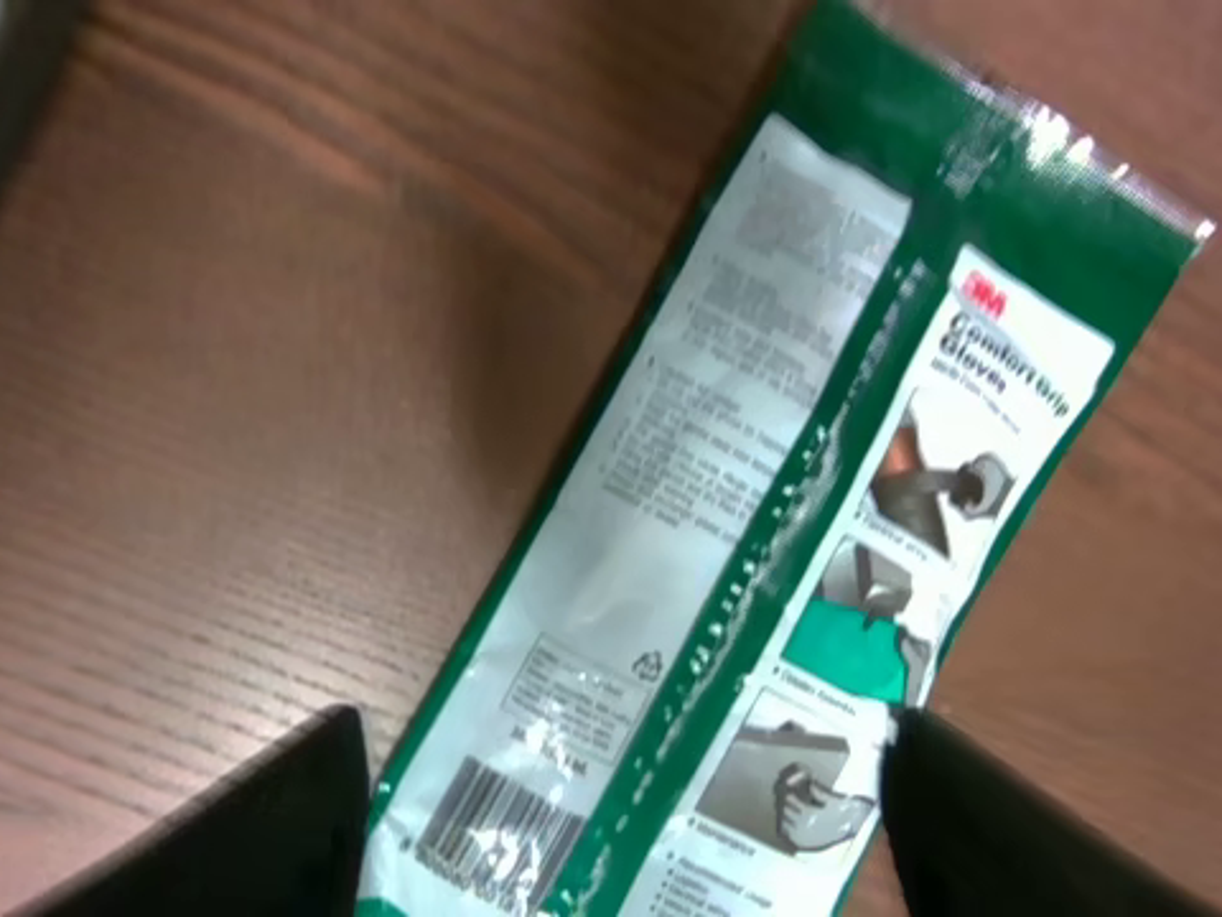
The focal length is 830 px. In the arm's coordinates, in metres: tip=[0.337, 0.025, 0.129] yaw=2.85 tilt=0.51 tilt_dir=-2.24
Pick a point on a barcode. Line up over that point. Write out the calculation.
Barcode: at (497, 839)
Going straight down, the gripper lands at: (519, 591)
Error right in the picture ≈ -0.005 m
Error up in the picture ≈ -0.065 m
Picture right, in the arm's axes = (cos(yaw), sin(yaw)) = (cos(2.85), sin(2.85)) = (-0.958, 0.287)
Picture up, in the arm's axes = (-sin(yaw), cos(yaw)) = (-0.287, -0.958)
Move = error right × picture right + error up × picture up = -0.005 × (-0.958, 0.287) + (-0.065) × (-0.287, -0.958) = (0.023, 0.061) m
Target = tip + move = (0.337, 0.025) + (0.023, 0.061) = (0.360, 0.086) m
Distance to move = √(0.023² + 0.061²) = 0.065 m
Lined up to begin with (within 0.02 m)? 0.065 ≥ 0.02, so no
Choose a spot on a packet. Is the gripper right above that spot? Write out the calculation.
Packet: at (922, 268)
Going straight down, the gripper lands at: (519, 591)
Error right in the picture ≈ 0.113 m
Error up in the picture ≈ 0.091 m
Picture right, in the arm's axes = (cos(yaw), sin(yaw)) = (cos(2.85), sin(2.85)) = (-0.958, 0.287)
Picture up, in the arm's axes = (-sin(yaw), cos(yaw)) = (-0.287, -0.958)
Move = error right × picture right + error up × picture up = 0.113 × (-0.958, 0.287) + 0.091 × (-0.287, -0.958) = (-0.134, -0.055) m
Target = tip + move = (0.337, 0.025) + (-0.134, -0.055) = (0.203, -0.030) m
Distance to move = √((-0.134)² + (-0.055)²) = 0.145 m
Lined up (within 0.02 m)? 0.145 ≥ 0.02, so no
